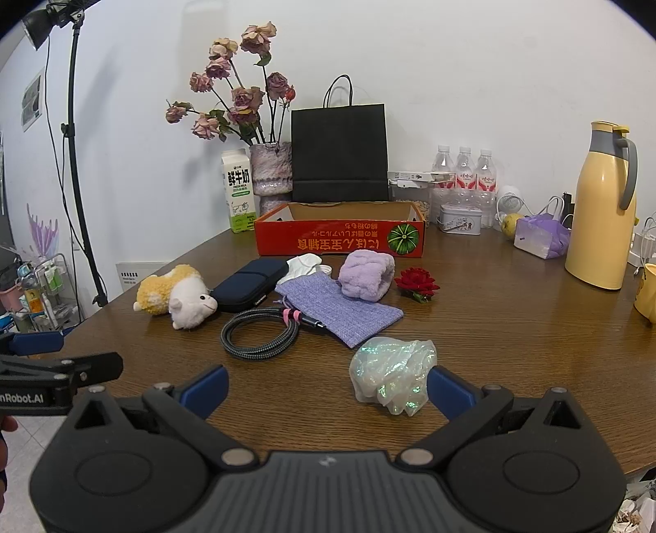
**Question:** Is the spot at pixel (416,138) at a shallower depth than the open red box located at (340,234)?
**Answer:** nope

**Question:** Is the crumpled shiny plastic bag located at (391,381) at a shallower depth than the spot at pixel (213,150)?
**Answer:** yep

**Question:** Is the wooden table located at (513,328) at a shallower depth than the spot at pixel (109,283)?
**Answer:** yep

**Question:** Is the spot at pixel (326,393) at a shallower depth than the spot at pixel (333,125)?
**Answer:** yep

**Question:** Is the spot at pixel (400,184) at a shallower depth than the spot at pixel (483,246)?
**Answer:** nope

